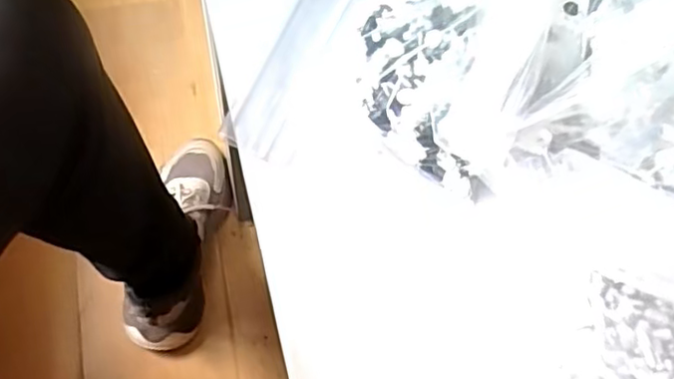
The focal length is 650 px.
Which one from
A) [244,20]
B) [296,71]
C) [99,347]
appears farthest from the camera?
[99,347]

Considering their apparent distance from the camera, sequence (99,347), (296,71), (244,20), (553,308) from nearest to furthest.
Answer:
(553,308)
(296,71)
(244,20)
(99,347)

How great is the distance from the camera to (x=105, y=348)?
839 mm

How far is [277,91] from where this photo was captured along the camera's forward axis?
0.482 m

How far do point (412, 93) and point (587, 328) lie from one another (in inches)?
7.14

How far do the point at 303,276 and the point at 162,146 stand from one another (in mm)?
643

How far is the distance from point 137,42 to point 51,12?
70.5 cm

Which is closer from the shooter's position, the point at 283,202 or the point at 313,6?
the point at 283,202

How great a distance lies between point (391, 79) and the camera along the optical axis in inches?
17.58

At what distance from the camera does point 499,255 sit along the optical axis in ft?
1.470

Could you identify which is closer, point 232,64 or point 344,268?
point 344,268

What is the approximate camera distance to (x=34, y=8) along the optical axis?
1.304 ft

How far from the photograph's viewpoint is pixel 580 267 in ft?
1.405

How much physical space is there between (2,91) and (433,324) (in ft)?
1.033

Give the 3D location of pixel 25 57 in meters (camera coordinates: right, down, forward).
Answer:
(-0.198, -0.084, 0.400)

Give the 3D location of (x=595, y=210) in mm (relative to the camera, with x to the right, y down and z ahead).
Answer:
(159, 14, 422)

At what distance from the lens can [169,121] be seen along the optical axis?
1.023m

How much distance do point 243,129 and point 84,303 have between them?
19.53 inches

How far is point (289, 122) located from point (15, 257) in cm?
60.0

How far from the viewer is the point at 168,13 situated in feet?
3.495

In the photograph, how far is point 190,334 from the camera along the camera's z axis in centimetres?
82.5

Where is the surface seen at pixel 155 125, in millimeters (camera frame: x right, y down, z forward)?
(-296, -105, 1039)

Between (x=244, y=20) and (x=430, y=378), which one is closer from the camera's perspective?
(x=430, y=378)
